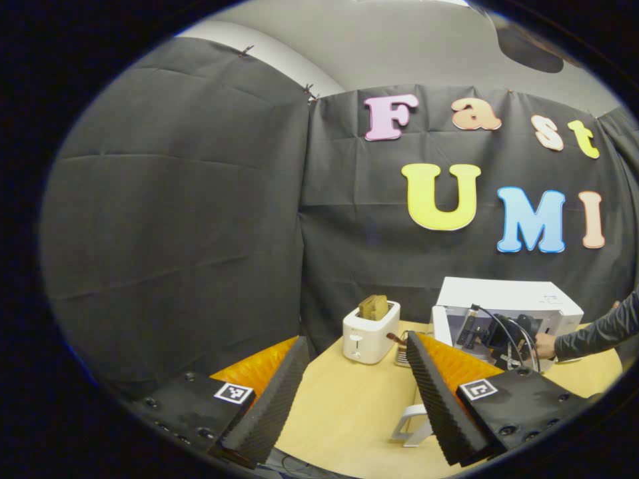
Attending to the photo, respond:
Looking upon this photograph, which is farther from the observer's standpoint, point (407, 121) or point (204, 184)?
point (407, 121)

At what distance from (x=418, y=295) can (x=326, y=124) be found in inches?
44.23

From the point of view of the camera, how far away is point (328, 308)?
1019mm

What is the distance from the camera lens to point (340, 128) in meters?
1.021

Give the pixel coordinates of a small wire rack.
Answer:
[400, 356]

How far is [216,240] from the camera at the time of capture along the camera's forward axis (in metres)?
0.712

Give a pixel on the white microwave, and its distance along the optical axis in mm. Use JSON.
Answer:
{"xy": [508, 299], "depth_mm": 389}

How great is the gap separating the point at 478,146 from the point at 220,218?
114.7cm

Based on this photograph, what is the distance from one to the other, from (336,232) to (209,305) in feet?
2.141

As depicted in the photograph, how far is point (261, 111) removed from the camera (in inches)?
32.35

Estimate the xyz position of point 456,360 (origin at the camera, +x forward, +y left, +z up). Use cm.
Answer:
(8.1, -7.1, -7.6)

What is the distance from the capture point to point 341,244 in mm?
975

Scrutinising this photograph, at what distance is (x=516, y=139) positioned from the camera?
1.853ft

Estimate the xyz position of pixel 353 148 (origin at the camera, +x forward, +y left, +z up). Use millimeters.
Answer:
(975, -155, 525)

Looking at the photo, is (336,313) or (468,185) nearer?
(468,185)

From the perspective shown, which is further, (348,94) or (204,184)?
(348,94)

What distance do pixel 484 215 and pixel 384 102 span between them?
2.830 feet

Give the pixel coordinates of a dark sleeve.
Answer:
[615, 322]

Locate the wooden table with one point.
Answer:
(342, 412)

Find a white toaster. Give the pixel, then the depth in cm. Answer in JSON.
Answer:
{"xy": [368, 330], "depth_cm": 52.4}

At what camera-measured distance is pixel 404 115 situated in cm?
86.8

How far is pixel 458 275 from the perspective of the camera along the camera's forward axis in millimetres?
742
